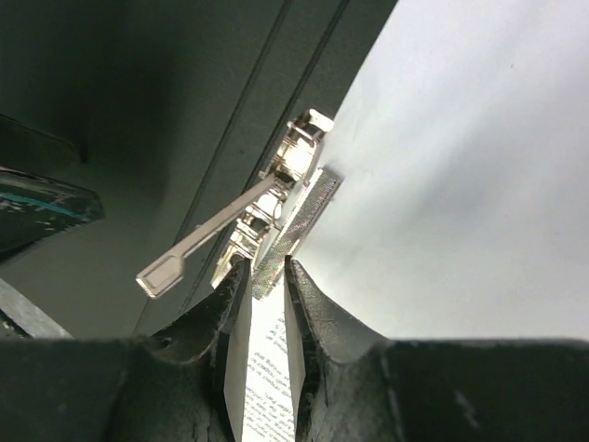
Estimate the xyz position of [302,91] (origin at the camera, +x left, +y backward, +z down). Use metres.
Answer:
(-0.003, -0.158, -0.051)

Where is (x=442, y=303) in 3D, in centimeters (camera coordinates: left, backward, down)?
(-5.8, -16.2, 3.3)

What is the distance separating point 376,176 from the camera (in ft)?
0.516

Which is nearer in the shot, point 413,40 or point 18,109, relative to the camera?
point 413,40

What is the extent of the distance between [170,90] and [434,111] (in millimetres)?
111

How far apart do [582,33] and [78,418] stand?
0.517ft

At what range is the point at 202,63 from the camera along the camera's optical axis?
16.8cm

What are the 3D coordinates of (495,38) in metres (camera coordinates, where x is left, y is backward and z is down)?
(-0.064, -0.133, -0.059)

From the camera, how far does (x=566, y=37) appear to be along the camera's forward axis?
0.416 ft

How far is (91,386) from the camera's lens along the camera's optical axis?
0.100ft

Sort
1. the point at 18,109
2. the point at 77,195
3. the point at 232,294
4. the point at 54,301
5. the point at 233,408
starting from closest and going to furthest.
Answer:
the point at 233,408 → the point at 232,294 → the point at 77,195 → the point at 18,109 → the point at 54,301

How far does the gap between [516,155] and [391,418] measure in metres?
0.132

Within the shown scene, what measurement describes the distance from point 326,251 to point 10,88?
0.191 meters

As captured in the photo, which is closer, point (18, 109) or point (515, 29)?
point (515, 29)

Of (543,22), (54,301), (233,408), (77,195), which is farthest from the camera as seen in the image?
(54,301)

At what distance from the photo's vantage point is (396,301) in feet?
0.553

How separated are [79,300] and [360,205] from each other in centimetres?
18.4

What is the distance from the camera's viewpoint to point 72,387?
3.0 centimetres

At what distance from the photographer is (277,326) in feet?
0.632

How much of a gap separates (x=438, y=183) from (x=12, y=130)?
0.617ft

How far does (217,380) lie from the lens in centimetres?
6.2

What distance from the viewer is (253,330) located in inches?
7.80

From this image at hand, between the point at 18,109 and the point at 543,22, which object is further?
the point at 18,109
